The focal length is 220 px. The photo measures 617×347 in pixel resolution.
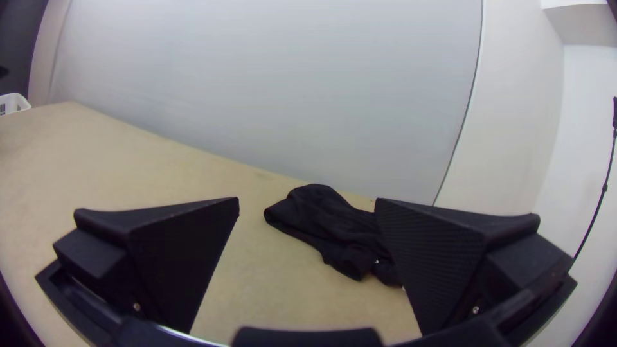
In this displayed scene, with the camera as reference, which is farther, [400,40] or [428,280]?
[400,40]

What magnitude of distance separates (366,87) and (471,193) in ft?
1.888

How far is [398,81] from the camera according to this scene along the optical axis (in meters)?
0.587

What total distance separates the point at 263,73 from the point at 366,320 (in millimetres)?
575

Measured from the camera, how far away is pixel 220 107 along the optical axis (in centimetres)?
57.4

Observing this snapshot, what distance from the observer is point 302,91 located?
22.79 inches

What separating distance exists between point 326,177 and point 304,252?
358mm

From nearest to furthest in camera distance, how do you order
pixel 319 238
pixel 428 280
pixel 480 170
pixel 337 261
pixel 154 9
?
pixel 428 280 → pixel 337 261 → pixel 319 238 → pixel 154 9 → pixel 480 170

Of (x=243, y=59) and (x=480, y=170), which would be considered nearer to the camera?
(x=243, y=59)

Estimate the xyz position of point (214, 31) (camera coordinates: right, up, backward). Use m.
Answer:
(-0.265, 0.325, -0.520)

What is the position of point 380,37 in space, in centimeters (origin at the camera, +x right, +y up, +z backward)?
(20.3, 31.3, -55.2)

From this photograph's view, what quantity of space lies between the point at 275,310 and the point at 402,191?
0.601 meters

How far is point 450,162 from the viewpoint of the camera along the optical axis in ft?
2.199

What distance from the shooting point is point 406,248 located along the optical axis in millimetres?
78

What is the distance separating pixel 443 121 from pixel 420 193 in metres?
0.255

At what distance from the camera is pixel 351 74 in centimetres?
57.6

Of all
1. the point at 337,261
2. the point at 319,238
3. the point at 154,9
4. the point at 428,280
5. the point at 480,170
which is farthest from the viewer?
the point at 480,170

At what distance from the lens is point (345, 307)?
20.5cm

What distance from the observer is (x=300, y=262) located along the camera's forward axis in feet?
0.883

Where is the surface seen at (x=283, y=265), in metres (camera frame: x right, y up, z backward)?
(-0.033, -0.152, -0.256)

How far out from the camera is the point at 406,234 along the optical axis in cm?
7.8

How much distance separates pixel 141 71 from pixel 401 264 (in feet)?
2.570
